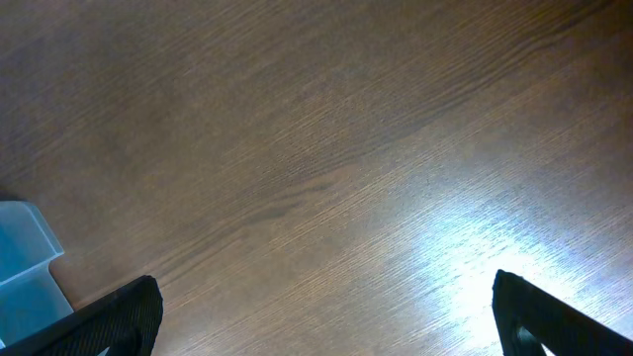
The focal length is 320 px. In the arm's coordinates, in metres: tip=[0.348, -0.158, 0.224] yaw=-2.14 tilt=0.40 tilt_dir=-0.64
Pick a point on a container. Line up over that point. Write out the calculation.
Container: at (34, 303)
Going straight down, the gripper lands at: (308, 203)
Gap right in the picture ~ -0.259 m
Gap up in the picture ~ -0.092 m
Picture right, in the arm's axes = (cos(yaw), sin(yaw)) = (cos(-2.14), sin(-2.14)) = (-0.539, -0.842)
Picture up, in the arm's axes = (-sin(yaw), cos(yaw)) = (0.842, -0.539)
Move = gap right * picture right + gap up * picture up = -0.259 * (-0.539, -0.842) + (-0.092) * (0.842, -0.539) = (0.062, 0.268) m
Goal = tip + move = (0.348, -0.158) + (0.062, 0.268) = (0.410, 0.110) m
Length of the move = sqrt(0.062**2 + 0.268**2) = 0.275 m
Lined up already (within 0.02 m)? 0.275 >= 0.02, so no
